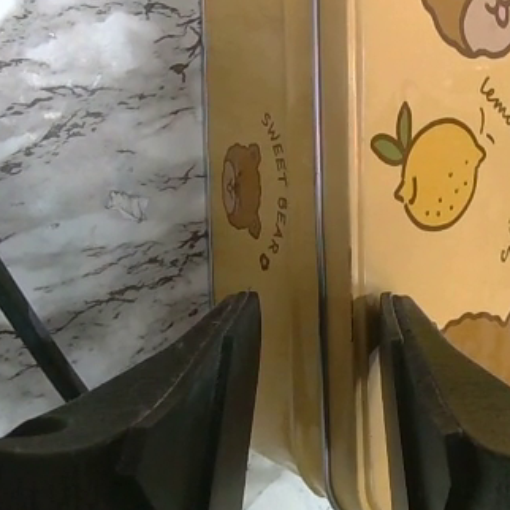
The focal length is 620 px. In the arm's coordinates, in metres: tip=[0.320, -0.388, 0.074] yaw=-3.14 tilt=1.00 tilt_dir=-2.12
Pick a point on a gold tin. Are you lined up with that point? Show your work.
Gold tin: pixel (441, 26)
Spot straight below the gripper: (317, 309)
Gap right in the picture ≈ 0.029 m
Gap up in the picture ≈ 0.069 m
Picture right, in the arm's axes = (cos(yaw), sin(yaw)) = (cos(-3.14), sin(-3.14)) = (-1.000, -0.002)
Picture up, in the arm's axes = (-sin(yaw), cos(yaw)) = (0.002, -1.000)
Move = gap right * picture right + gap up * picture up = 0.029 * (-1.000, -0.002) + 0.069 * (0.002, -1.000) = (-0.029, -0.069) m
Target = tip + move = (0.320, -0.388) + (-0.029, -0.069) = (0.291, -0.457) m
Length of the move = sqrt((-0.029)^2 + (-0.069)^2) = 0.075 m
Lined up (within 0.02 m)? 0.075 >= 0.02, so no
